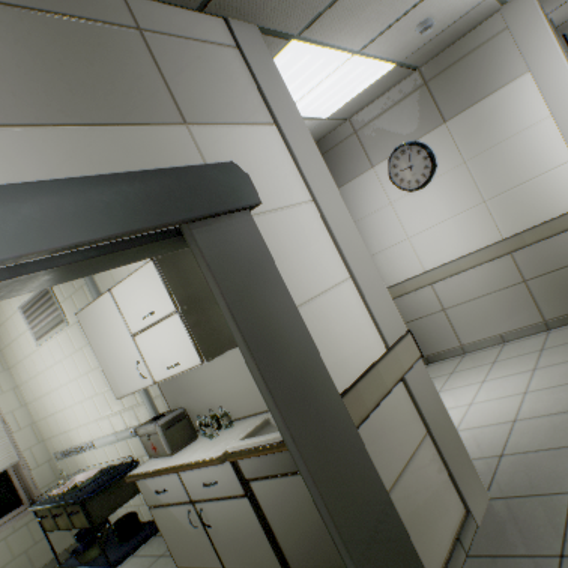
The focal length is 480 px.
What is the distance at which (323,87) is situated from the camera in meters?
4.63

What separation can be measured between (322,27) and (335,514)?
10.4ft

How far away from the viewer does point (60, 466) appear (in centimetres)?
587

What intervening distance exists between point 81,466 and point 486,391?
4513 millimetres

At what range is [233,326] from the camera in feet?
6.31

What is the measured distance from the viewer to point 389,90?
5.72m

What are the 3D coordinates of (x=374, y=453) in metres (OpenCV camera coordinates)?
(0.45, 0.83, 2.37)

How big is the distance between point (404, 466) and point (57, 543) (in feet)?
16.5

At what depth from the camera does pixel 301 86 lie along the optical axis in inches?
170

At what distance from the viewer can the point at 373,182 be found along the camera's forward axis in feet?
20.1

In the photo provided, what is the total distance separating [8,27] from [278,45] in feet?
6.85

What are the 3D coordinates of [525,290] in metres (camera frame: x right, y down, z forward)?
(2.72, 0.08, 5.47)

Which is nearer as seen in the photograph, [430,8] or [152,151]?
[152,151]

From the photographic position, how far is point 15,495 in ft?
18.5

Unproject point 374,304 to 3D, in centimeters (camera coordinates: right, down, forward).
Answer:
(53, 12, 284)

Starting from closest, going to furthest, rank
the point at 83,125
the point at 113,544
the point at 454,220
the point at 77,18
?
the point at 83,125
the point at 77,18
the point at 113,544
the point at 454,220

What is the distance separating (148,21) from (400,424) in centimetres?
243

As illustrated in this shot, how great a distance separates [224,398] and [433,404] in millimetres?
1660

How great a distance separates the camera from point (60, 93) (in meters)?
1.80

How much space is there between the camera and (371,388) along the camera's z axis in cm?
247

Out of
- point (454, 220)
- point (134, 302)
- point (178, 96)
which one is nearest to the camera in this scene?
point (178, 96)

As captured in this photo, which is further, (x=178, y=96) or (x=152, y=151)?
(x=178, y=96)

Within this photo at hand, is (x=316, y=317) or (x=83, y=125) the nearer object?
(x=83, y=125)
